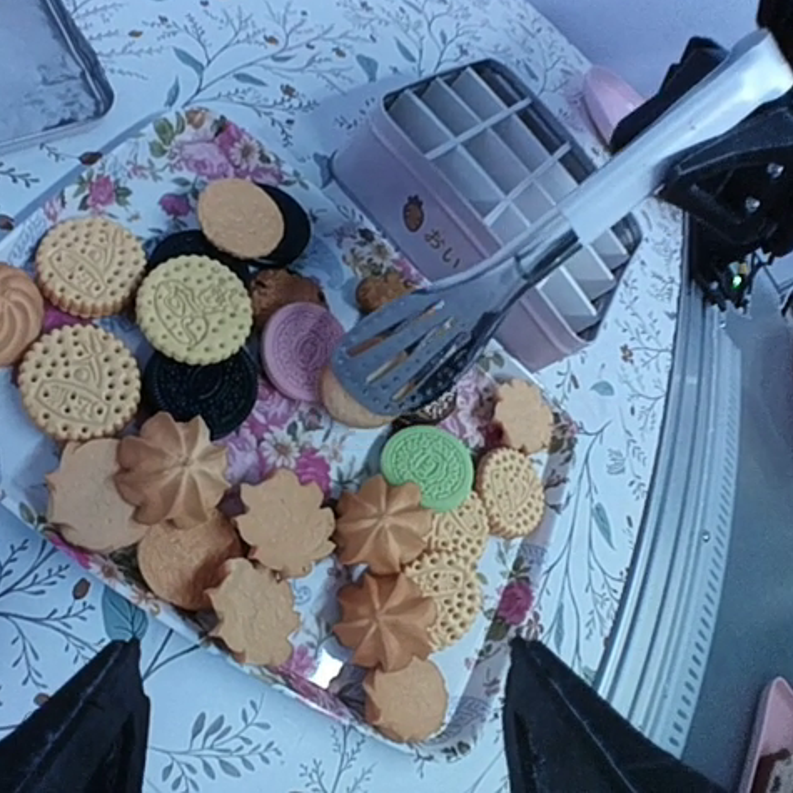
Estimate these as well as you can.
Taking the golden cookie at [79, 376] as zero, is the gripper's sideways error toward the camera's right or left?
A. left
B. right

B

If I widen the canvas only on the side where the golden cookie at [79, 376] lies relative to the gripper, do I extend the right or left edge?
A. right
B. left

B

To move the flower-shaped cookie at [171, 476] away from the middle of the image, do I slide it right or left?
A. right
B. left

B

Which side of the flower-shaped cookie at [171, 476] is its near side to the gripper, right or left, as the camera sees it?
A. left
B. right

B

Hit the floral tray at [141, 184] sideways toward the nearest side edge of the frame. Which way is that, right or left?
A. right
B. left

B

